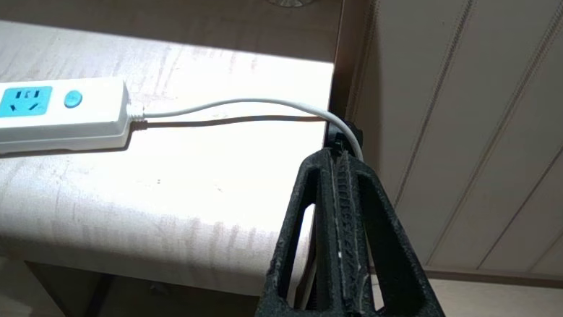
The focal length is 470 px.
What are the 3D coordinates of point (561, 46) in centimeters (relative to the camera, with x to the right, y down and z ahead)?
(39.3, -15.6, 65.0)

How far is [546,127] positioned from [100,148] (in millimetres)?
706

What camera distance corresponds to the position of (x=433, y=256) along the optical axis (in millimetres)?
1070

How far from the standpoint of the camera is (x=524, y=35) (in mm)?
641

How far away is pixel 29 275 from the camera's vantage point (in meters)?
1.071

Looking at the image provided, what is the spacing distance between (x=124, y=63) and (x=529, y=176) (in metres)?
0.744

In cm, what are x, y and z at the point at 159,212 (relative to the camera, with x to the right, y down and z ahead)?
(-8.1, 3.6, 31.6)

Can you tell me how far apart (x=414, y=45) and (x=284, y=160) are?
15.90 inches

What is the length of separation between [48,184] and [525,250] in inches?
40.03

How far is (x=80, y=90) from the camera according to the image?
1.132 feet

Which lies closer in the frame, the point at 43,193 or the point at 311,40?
the point at 43,193

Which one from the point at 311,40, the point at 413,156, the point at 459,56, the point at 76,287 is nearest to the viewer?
the point at 311,40

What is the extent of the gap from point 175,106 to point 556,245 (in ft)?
3.175

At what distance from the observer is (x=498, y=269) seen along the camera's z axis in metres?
1.094

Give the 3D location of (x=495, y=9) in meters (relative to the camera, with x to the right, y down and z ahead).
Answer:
(0.283, -0.195, 0.617)

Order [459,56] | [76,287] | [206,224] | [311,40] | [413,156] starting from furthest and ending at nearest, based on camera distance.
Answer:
1. [76,287]
2. [413,156]
3. [459,56]
4. [311,40]
5. [206,224]

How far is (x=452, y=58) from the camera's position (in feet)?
2.219

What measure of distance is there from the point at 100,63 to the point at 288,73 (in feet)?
0.540

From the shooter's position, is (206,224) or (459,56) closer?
(206,224)

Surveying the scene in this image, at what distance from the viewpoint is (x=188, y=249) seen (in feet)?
1.033

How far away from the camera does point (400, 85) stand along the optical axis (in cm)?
72.0

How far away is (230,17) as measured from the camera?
480mm

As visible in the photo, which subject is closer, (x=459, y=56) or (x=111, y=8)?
(x=111, y=8)
